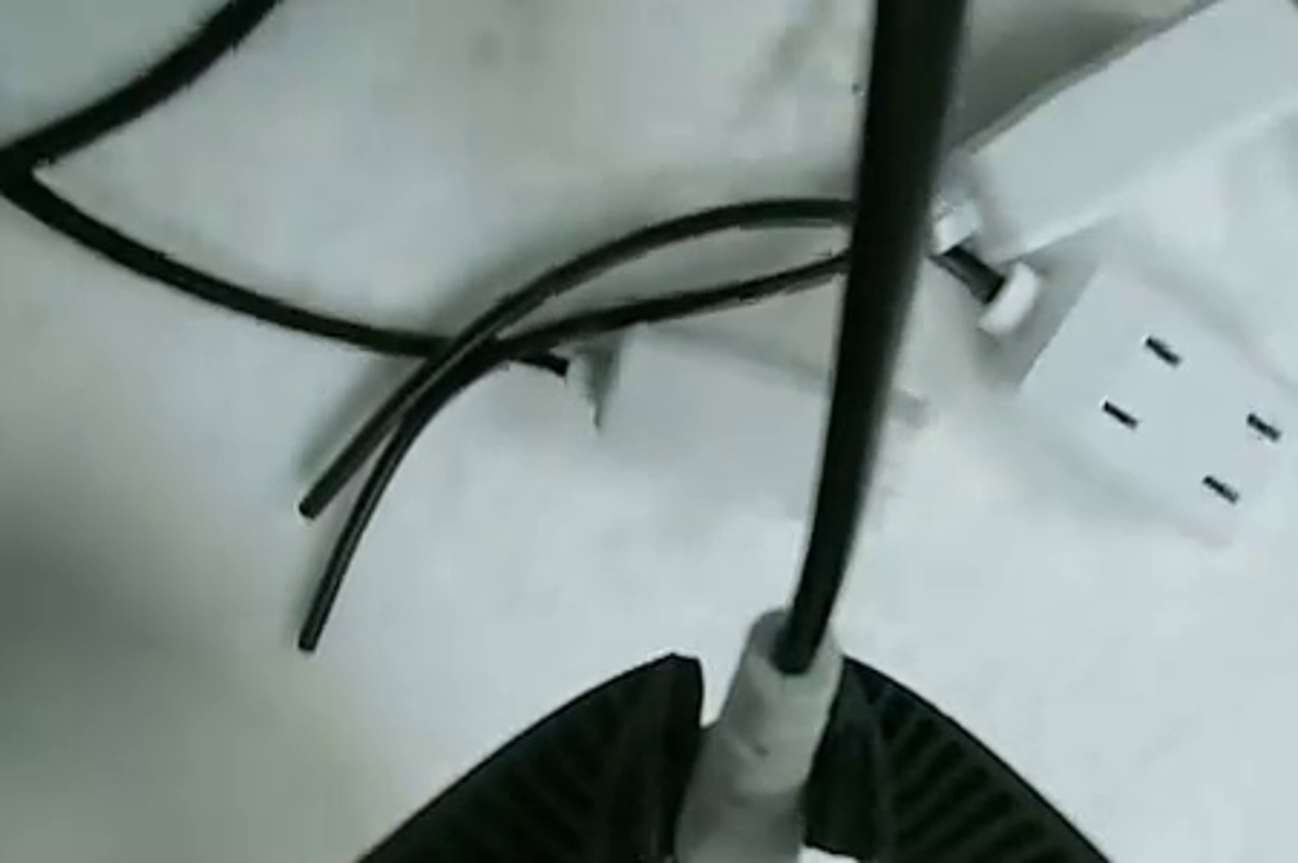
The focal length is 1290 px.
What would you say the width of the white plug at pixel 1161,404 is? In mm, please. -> The white plug at pixel 1161,404: about 30 millimetres.
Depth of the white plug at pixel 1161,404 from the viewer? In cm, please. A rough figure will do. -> 21 centimetres, roughly.
